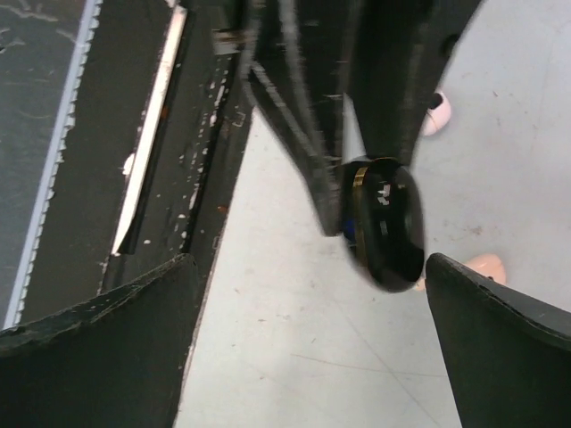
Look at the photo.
The vector from the spot at pixel (480, 325) to the black case near (388, 223) has a length of 5 centimeters.
Measured from the camera, the spot at pixel (414, 51) is 12 centimeters away.
Out of the spot at pixel (328, 282) and the black case near (388, 223), the one further from the camera is the spot at pixel (328, 282).
The camera's distance to the spot at pixel (178, 43) is greater than its distance to the spot at pixel (441, 313) by 23 centimeters.
Checking the spot at pixel (480, 325) against the black base rail near (162, 134), the farther from the camera turns out to be the black base rail near (162, 134).
The distance between the lens and the spot at pixel (276, 54) is 15 centimeters.
